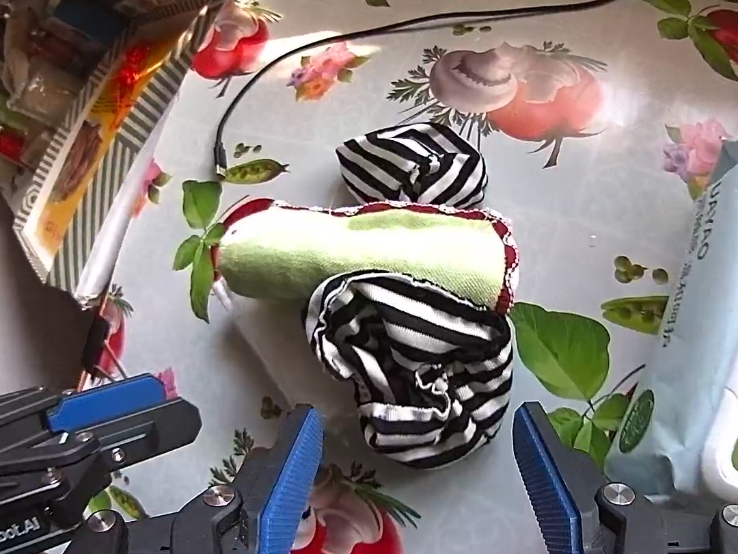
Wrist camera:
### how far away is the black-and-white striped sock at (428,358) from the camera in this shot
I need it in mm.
140 mm.

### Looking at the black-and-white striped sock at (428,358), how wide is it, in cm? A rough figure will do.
8 cm.

